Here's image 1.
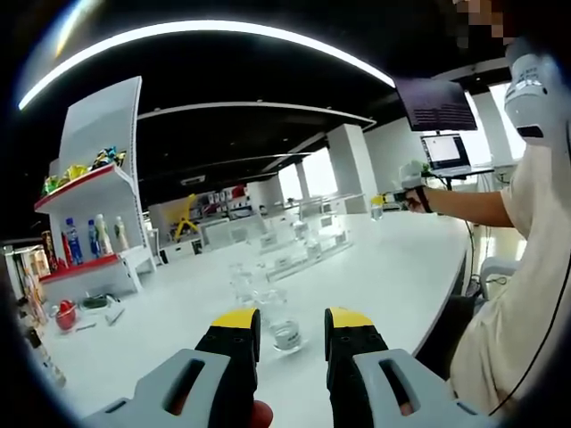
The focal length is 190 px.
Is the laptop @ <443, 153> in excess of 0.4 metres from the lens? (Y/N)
Y
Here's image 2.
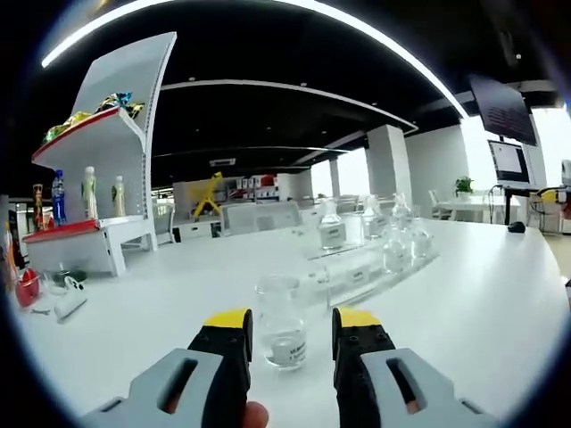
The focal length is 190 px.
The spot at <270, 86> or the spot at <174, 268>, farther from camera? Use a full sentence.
Of the pair the spot at <270, 86> and the spot at <174, 268>, the one farther out is the spot at <270, 86>.
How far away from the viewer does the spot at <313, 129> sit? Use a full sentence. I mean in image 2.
The spot at <313, 129> sits 4.262 metres from the camera.
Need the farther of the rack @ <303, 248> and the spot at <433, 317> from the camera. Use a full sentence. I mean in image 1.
Looking at the rack @ <303, 248> and the spot at <433, 317>, the one further back is the rack @ <303, 248>.
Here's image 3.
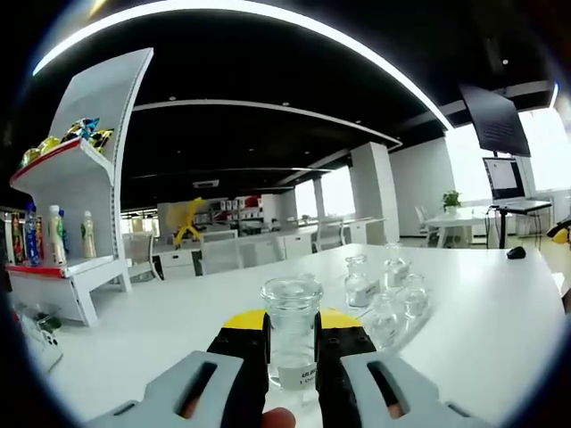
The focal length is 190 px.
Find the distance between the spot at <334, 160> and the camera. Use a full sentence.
The camera is separated from the spot at <334, 160> by 5.473 metres.
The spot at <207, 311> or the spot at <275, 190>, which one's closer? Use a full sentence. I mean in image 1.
Looking at the spot at <275, 190> and the spot at <207, 311>, the camera sits closer to the spot at <207, 311>.
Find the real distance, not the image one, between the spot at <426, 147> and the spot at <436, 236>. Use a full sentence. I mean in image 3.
A string stretched from the spot at <426, 147> to the spot at <436, 236> would measure 3.245 metres.
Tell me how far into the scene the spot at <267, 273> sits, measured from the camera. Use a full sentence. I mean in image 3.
The range from the camera to the spot at <267, 273> is 0.817 metres.
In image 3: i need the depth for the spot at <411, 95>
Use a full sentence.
From the lens, the spot at <411, 95> is about 2.343 metres away.
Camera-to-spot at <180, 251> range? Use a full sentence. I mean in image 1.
The camera sees the spot at <180, 251> at a depth of 2.157 metres.
